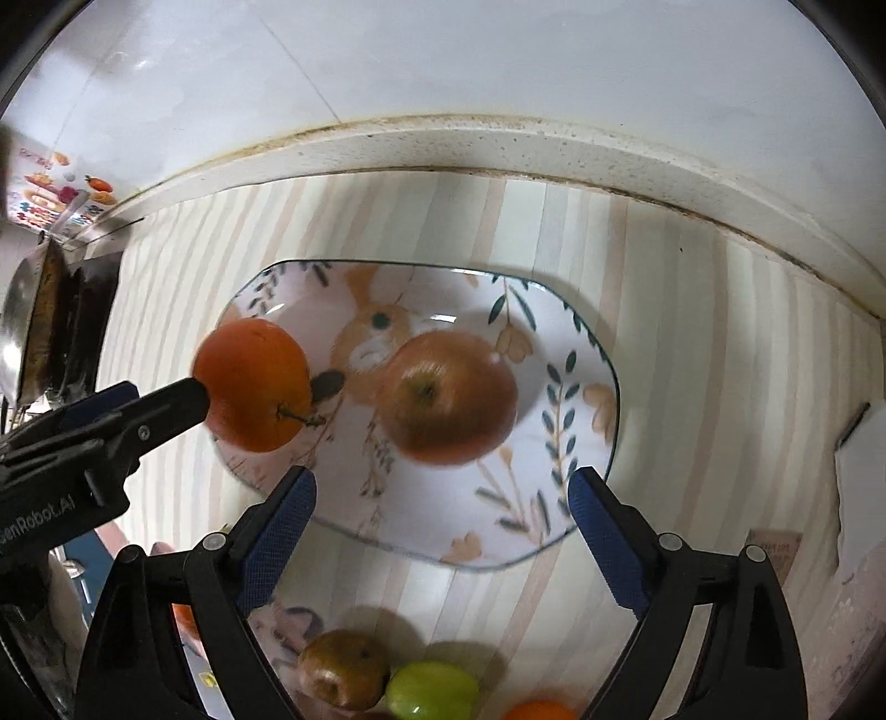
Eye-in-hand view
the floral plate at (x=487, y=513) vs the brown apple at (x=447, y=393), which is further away the floral plate
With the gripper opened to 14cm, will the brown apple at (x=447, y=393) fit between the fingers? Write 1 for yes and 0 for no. 1
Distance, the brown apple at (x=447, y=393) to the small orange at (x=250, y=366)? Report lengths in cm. approximately 10.3cm
